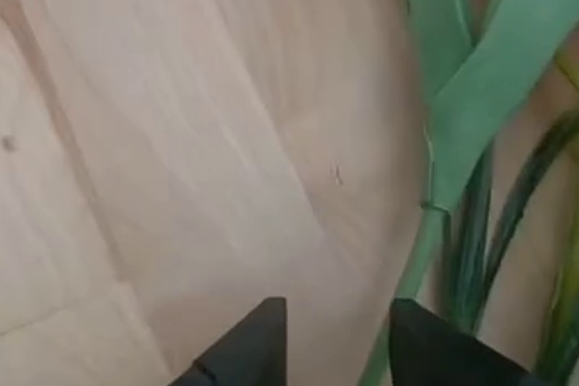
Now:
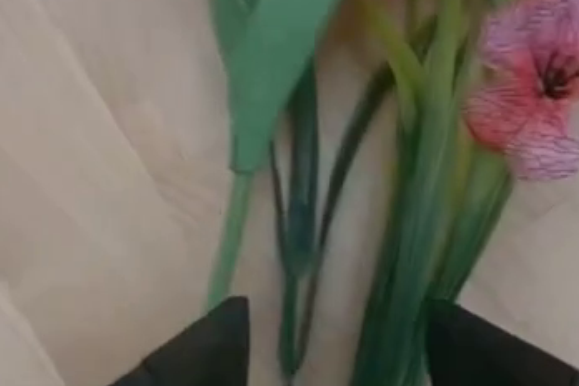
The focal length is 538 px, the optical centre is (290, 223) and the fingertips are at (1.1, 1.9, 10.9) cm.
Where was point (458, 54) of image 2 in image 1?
out of view
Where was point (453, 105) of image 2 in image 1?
out of view
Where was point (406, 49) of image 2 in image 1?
out of view
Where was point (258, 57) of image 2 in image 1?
[472, 91]
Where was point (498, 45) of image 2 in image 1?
out of view
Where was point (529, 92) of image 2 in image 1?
out of view
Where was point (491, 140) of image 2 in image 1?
out of view
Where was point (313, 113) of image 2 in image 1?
[490, 156]
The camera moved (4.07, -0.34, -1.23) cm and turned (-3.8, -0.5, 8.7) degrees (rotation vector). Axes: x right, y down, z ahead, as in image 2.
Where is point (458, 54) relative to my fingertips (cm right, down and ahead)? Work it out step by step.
Same point in image 1: out of view, so can't triangulate
Estimated depth ≈ 12.6 cm
Right of the camera = (x - centre x) · depth / focal length = (458 - 290) · 12.6 / 538 = 3.9 cm
Down from the camera = (y - centre y) · depth / focal length = (54 - 223) · 12.6 / 538 = -4.0 cm
Offset = (right, down, depth) - fingertips = (3.9, -4.0, 12.6) - (1.1, 1.9, 10.9) = (2.8, -5.9, 1.7) cm
If I closed now, would that point be between the fingertips? no
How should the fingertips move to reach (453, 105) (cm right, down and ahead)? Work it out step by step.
Same point in image 1: out of view, so can't triangulate
Estimated depth ≈ 12.6 cm
Right of the camera = (x - centre x) · depth / focal length = (453 - 290) · 12.6 / 538 = 3.8 cm
Down from the camera = (y - centre y) · depth / focal length = (105 - 223) · 12.6 / 538 = -2.8 cm
Offset = (right, down, depth) - fingertips = (3.8, -2.8, 12.6) - (1.1, 1.9, 10.9) = (2.7, -4.7, 1.7) cm
If I closed now, would that point be between the fingertips? no
